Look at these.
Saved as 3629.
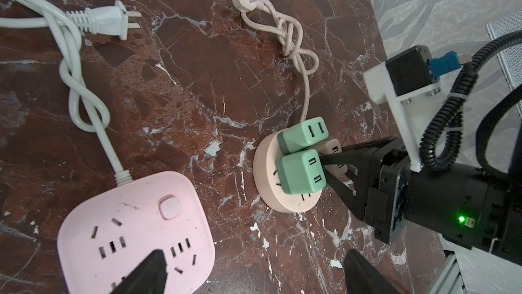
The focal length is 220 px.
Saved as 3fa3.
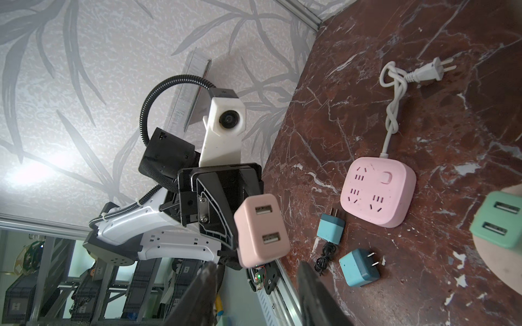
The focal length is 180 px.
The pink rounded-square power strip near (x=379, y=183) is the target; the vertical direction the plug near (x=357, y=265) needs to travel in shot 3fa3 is up.
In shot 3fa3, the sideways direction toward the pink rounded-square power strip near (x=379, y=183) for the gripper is right.
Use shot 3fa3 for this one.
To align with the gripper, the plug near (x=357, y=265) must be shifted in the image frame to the left.
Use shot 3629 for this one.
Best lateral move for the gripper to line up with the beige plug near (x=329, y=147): right.
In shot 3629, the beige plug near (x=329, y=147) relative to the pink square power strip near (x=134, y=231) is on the right.
